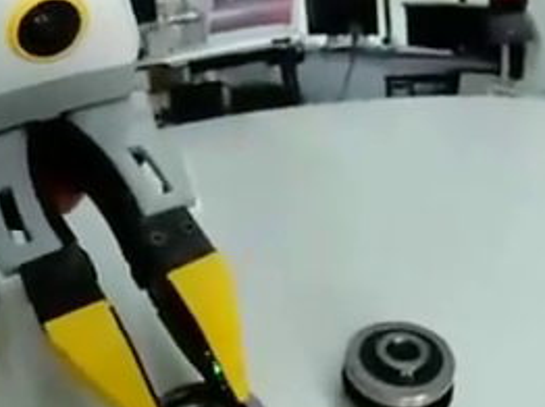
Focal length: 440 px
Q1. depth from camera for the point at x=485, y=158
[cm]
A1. Estimated at 43.8cm.

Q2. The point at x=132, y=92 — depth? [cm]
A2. About 17.3cm.

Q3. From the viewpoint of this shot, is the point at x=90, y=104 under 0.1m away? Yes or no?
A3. no

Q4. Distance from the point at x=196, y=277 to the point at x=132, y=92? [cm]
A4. 8.7cm or so.

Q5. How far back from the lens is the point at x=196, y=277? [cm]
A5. The depth is 13.4cm.

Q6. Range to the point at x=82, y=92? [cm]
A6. I'd say 15.3cm.

